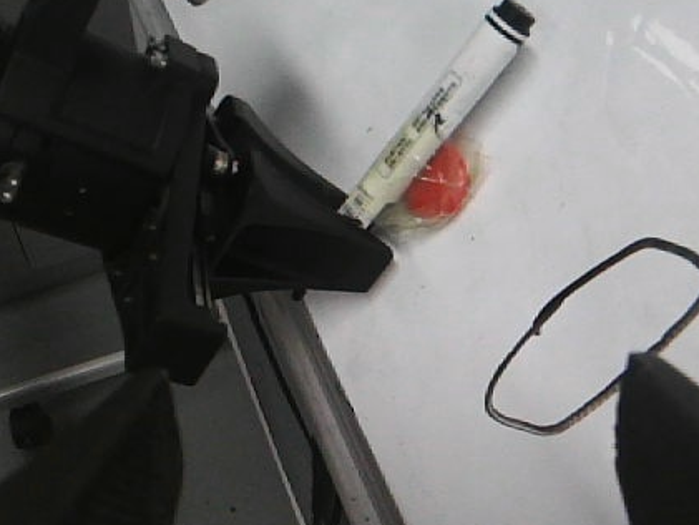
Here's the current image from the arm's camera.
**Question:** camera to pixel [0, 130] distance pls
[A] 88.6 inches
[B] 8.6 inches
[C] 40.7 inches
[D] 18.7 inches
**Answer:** [B] 8.6 inches

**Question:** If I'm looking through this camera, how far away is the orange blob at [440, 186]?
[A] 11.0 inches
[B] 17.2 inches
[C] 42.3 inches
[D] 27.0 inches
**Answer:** [A] 11.0 inches

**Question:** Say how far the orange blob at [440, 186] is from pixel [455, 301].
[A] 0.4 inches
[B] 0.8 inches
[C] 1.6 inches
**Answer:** [C] 1.6 inches

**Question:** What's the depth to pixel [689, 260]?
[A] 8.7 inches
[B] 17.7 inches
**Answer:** [A] 8.7 inches

